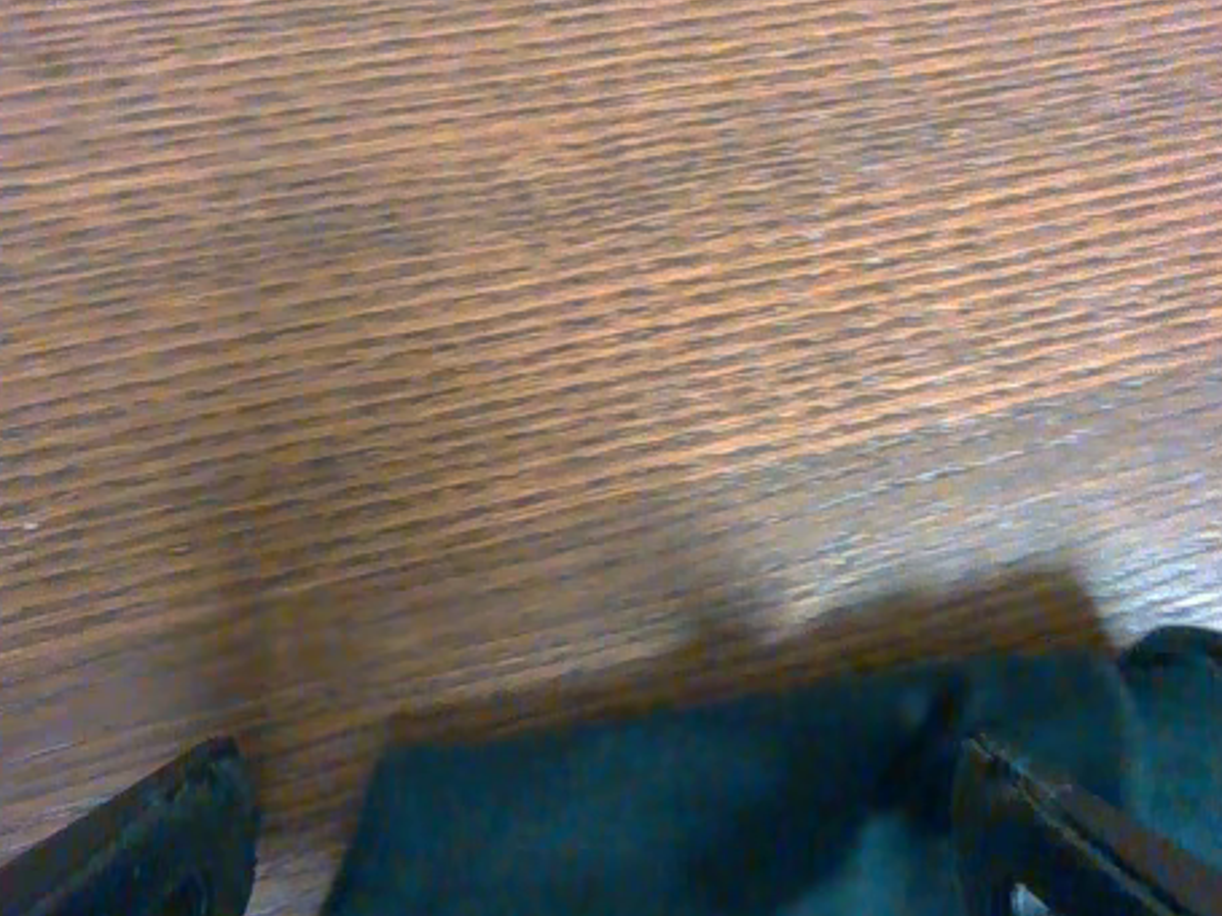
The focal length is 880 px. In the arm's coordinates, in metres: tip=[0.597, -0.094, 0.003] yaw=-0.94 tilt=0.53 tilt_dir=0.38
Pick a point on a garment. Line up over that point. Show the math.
Garment: pixel (726, 826)
Spot straight below the gripper: (589, 763)
Error right in the picture: about 0.017 m
Error up in the picture: about -0.007 m
Picture right, in the arm's axes = (cos(yaw), sin(yaw)) = (cos(-0.94), sin(-0.94)) = (0.590, -0.808)
Picture up, in the arm's axes = (-sin(yaw), cos(yaw)) = (0.808, 0.590)
Move = error right * picture right + error up * picture up = 0.017 * (0.590, -0.808) + (-0.007) * (0.808, 0.590) = (0.004, -0.018) m
Goal = tip + move = (0.597, -0.094) + (0.004, -0.018) = (0.601, -0.112) m
Length of the move = sqrt(0.004^2 + (-0.018)^2) = 0.018 m
Lined up already (within 0.02 m)? 0.018 < 0.02, so yes
